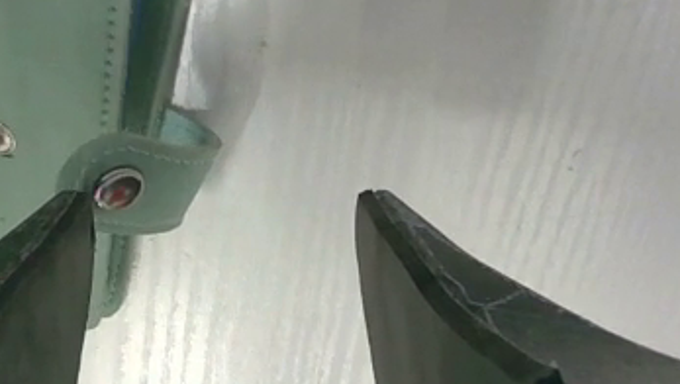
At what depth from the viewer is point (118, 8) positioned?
0.15 metres

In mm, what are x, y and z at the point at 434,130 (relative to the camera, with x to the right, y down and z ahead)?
(19, -13, 179)

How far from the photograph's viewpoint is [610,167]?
0.18 m

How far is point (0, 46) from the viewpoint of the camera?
15.6 cm

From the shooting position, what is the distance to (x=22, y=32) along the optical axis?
0.506 feet

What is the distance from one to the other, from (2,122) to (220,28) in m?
0.05

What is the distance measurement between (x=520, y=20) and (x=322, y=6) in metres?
0.04

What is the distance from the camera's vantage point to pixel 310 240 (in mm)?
197

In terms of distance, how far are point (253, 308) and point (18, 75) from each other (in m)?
0.08

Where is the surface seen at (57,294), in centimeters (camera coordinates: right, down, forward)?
(-3.9, 1.4, 11.6)

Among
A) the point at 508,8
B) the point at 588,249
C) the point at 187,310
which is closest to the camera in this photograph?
the point at 508,8

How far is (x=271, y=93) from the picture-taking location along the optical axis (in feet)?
0.59

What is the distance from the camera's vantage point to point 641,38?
163mm

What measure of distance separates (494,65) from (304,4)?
0.04 m

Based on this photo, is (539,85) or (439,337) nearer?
(439,337)

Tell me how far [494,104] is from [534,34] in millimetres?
16

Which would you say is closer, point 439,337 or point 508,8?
point 439,337

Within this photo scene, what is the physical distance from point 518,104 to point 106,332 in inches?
4.73

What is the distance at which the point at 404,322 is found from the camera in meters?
0.12

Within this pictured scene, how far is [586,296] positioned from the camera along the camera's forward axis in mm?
194

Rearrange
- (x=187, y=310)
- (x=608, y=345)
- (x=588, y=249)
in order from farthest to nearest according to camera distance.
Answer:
(x=187, y=310) > (x=588, y=249) > (x=608, y=345)

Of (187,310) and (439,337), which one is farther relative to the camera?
(187,310)

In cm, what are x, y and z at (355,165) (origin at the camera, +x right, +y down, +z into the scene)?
(0.3, -0.6, 18.6)
